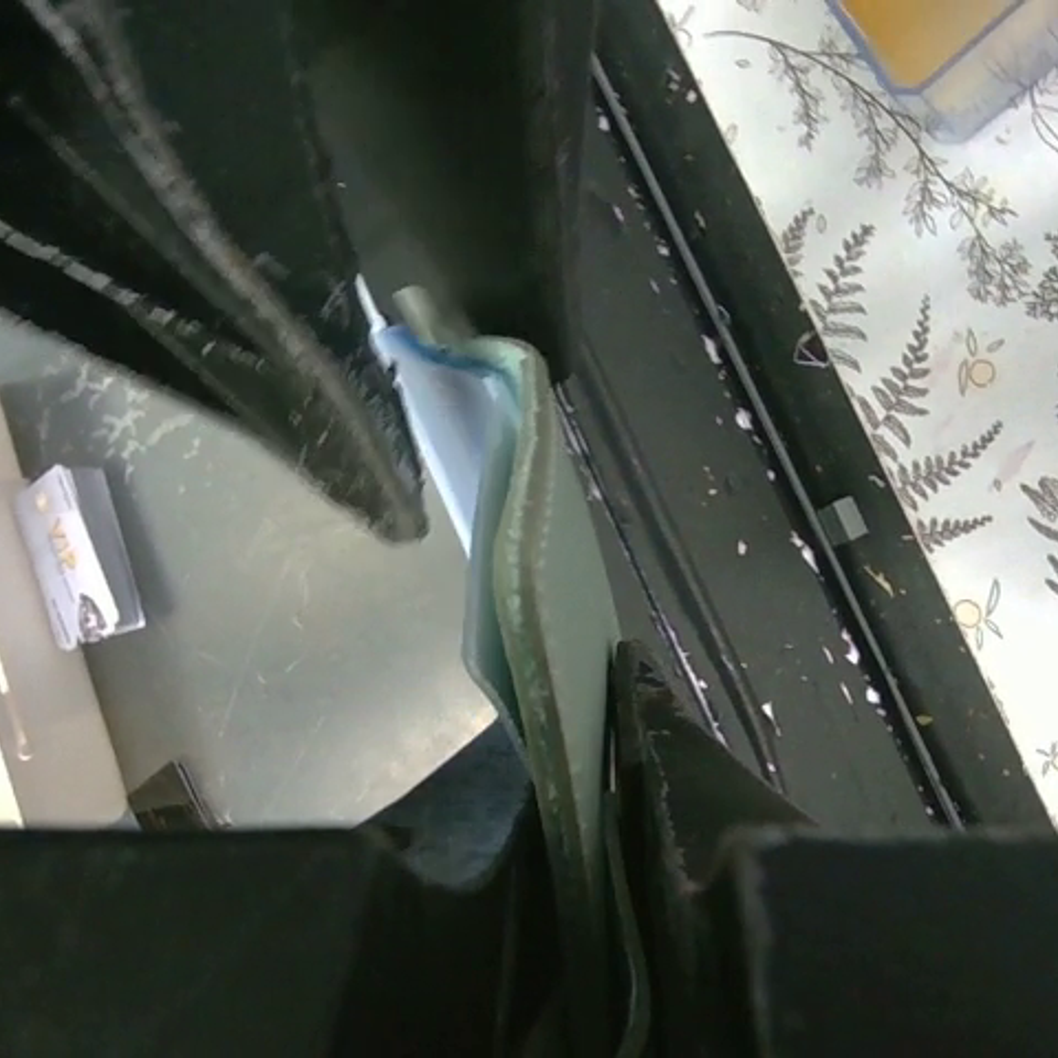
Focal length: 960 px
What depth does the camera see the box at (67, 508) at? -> about 482mm
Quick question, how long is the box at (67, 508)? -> about 91mm
